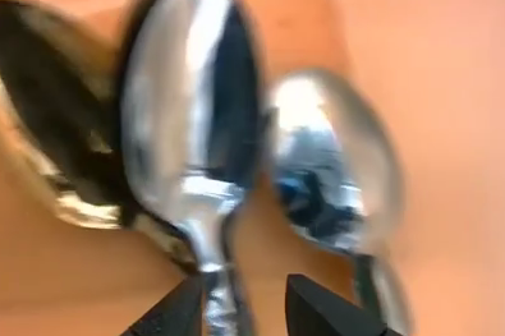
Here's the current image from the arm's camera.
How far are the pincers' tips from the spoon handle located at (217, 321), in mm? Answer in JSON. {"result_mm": 11}
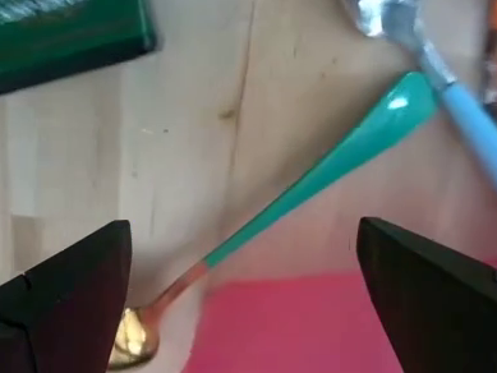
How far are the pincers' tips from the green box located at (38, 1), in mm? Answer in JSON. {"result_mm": 92}
